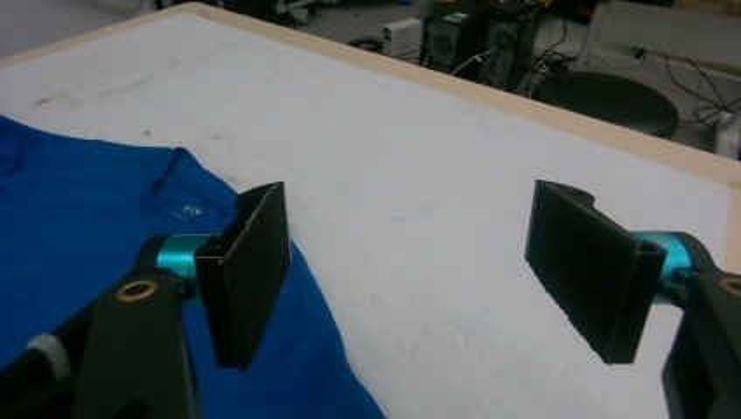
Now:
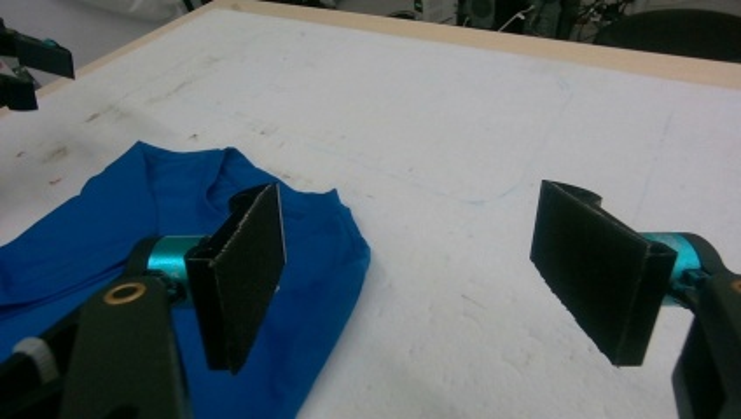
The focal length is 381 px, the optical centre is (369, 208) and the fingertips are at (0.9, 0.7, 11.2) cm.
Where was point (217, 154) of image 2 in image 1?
[167, 152]
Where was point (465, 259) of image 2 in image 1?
[379, 265]
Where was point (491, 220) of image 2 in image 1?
[406, 235]
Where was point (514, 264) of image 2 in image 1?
[419, 272]
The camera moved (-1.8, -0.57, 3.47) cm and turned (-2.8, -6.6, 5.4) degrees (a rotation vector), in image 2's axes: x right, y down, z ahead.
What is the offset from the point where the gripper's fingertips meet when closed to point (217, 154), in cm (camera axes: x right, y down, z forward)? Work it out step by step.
In image 1: (167, 152)
Lens distortion: small
Corrected for the turn = (167, 152) rotated by (2.8, 6.6, -5.4) degrees = (214, 153)
Parallax in x = 214 - 217 = -3 px, too small to triangulate
Estimated depth: about 32.7 cm
Right of the camera = (x - centre x) * depth / focal length = (217 - 369) * 32.7 / 381 = -13.0 cm
Down from the camera = (y - centre y) * depth / focal length = (154 - 208) * 32.7 / 381 = -4.6 cm
Offset = (right, down, depth) - fingertips = (-13.0, -4.6, 32.7) - (0.9, 0.7, 11.2) = (-13.9, -5.3, 21.5) cm
Would closing now pinch that exact spot? no
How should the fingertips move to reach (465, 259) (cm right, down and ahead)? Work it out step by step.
In image 1: (379, 265)
Lens distortion: small
Corrected for the turn = (379, 265) rotated by (2.8, 6.6, -5.4) degrees = (427, 243)
Parallax in x = 427 - 465 = -38 px
Pixels from centre = 427 - 369 = 58 px
Depth = (focal length * move right - pixels from centre * move ahead) / parallax = (381 * (-1.8) - 58 * 3.47) / (-38) = (-685.8 - 201.26) / (-38) = -887.06 / (-38) = 23.3 cm
Right of the camera = (x - centre x) * depth / focal length = (465 - 369) * 23.3 / 381 = 5.9 cm
Down from the camera = (y - centre y) * depth / focal length = (259 - 208) * 23.3 / 381 = 3.1 cm
Offset = (right, down, depth) - fingertips = (5.9, 3.1, 23.3) - (0.9, 0.7, 11.2) = (5.0, 2.4, 12.1) cm
Would closing now pinch that exact spot? no
